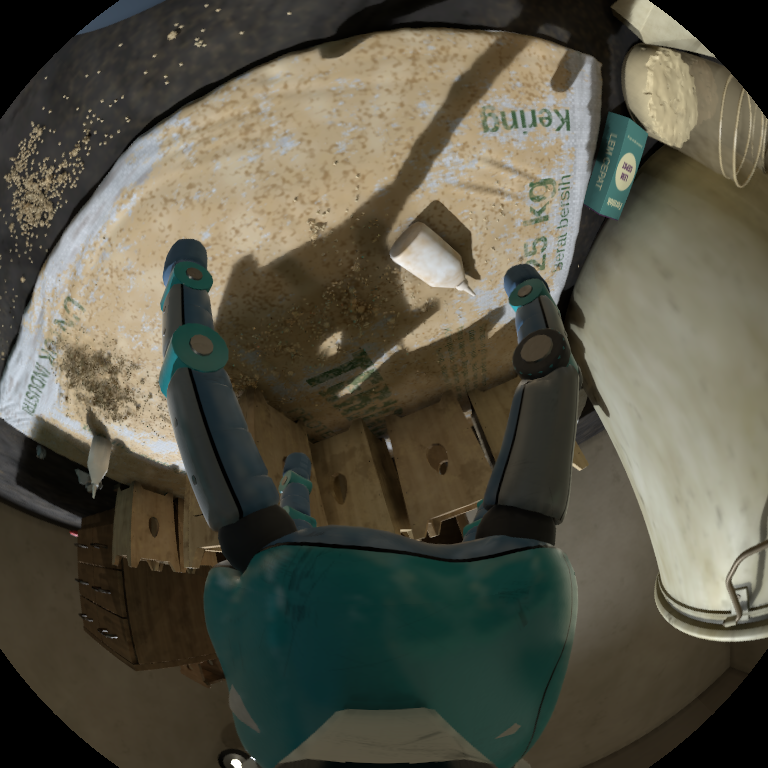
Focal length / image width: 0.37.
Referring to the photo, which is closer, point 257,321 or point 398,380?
point 257,321

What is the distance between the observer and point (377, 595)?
25 mm

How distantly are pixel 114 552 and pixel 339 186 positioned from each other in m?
0.670

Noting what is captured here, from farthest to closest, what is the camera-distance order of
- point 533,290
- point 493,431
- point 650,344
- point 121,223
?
point 493,431
point 650,344
point 121,223
point 533,290

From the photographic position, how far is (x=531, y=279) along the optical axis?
0.259 ft

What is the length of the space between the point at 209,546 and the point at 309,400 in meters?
0.185

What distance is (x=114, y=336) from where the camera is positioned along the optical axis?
15.5 cm

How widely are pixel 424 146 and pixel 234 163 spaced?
10.9 cm

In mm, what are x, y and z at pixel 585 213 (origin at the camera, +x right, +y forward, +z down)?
(195, 187, -165)

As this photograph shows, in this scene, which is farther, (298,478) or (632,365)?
(632,365)

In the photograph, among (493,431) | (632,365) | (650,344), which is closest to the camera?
(650,344)

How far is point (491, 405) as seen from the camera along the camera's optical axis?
356mm

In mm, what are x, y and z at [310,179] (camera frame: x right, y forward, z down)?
(-42, 127, -117)

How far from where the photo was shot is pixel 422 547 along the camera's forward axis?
34 mm

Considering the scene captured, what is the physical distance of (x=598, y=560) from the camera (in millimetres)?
1008

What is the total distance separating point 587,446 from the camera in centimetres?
134.6

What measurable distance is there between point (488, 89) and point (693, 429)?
0.968 ft

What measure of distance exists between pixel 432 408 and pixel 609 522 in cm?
160.0

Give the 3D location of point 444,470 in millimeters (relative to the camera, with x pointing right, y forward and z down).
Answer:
(149, 660, 213)

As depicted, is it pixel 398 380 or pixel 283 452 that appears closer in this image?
pixel 283 452

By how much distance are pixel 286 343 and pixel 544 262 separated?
0.811 feet

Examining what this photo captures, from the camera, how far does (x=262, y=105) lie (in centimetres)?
8.3

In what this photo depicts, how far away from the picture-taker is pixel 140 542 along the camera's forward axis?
0.996ft
